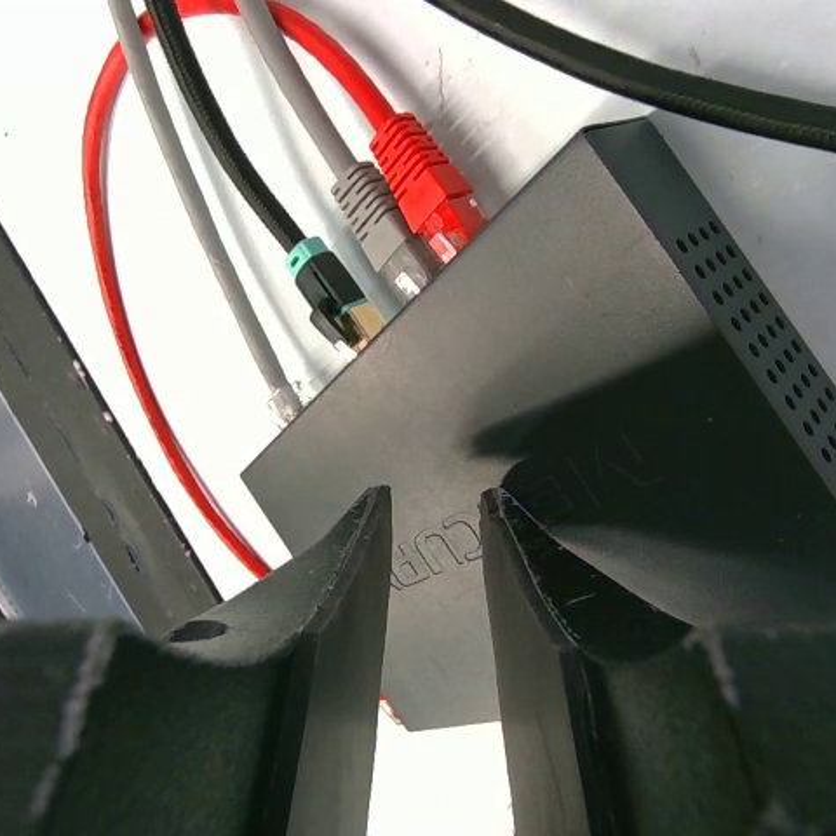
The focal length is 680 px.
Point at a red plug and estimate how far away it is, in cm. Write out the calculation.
Position in the image: (432, 192)
Opposite edges: (398, 206), (450, 164)
Span in pixels = √((450 − 398)² + (206 − 164)²) = 67 px
Physical span ≈ 1.4 cm
Distance = focal length × physical span / span in pixels = 680 × 1.4 / 67 = 14.2 cm
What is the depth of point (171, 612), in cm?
38.3
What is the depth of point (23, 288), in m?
0.337
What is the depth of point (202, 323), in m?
0.249
